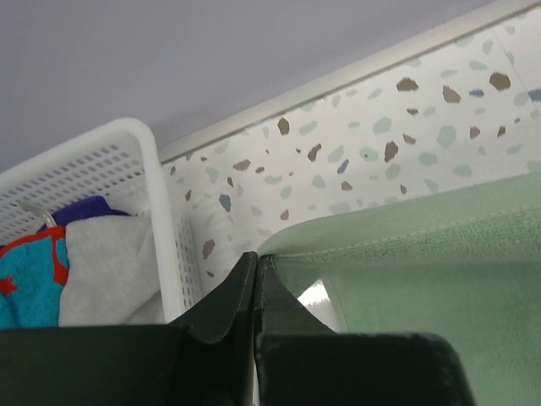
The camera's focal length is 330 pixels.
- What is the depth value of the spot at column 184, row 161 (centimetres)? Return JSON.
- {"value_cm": 38.9}
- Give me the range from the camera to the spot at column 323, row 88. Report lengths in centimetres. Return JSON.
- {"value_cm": 34.9}
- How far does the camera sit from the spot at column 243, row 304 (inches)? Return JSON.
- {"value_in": 3.5}
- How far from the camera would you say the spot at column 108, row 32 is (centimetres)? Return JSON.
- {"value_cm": 25.1}
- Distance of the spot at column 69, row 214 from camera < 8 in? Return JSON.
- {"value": false}
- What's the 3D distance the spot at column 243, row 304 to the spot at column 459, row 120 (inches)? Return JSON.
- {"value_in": 11.4}
